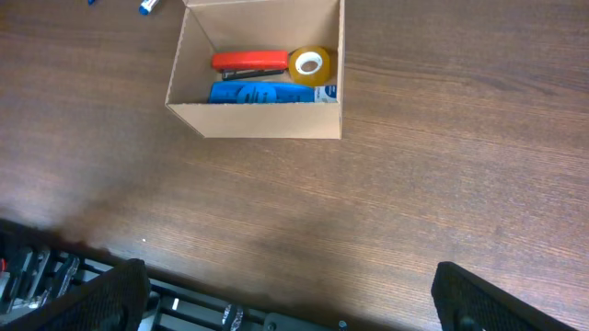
Is the close tape roll near (309, 64) positioned to the left or right of the gripper in this frame? Use a full sentence.
For alignment with the close tape roll near (309, 64), the direction of travel is right.
Say the depth of the close tape roll near (309, 64). [cm] Use a full sentence.
The scene depth at the close tape roll near (309, 64) is 41.9 cm.
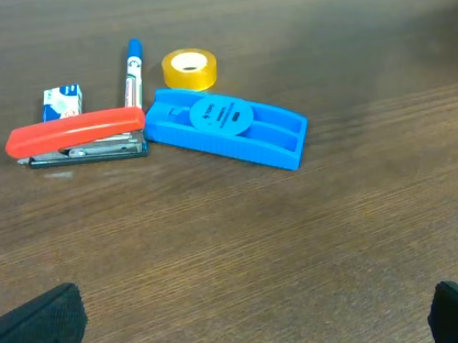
Is the marker near (133, 80) positioned to the left or right of the gripper in this frame? Use a full sentence.
For alignment with the marker near (133, 80), the direction of travel is left.
Say the depth of the marker near (133, 80). [cm] Use a full sentence.
The scene depth at the marker near (133, 80) is 34.7 cm.
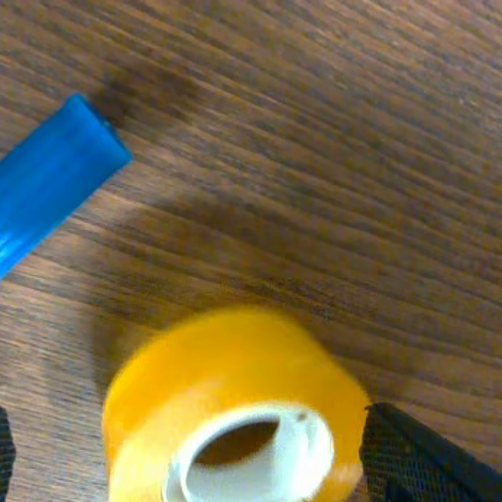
Is the blue-capped white marker near (39, 183) positioned to the left or right of the gripper in this frame? Use a full sentence.
For alignment with the blue-capped white marker near (39, 183), the direction of travel is left.
Say the depth of the blue-capped white marker near (39, 183). [cm] Use a full sentence.
The scene depth at the blue-capped white marker near (39, 183) is 7.6 cm.
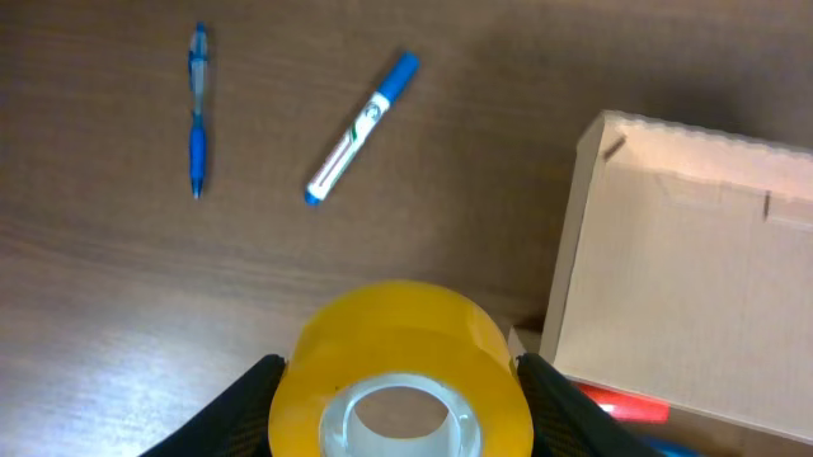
Say the depth of the blue-capped white marker near (399, 76). [cm] Use a full sentence.
The scene depth at the blue-capped white marker near (399, 76) is 31.6 cm.
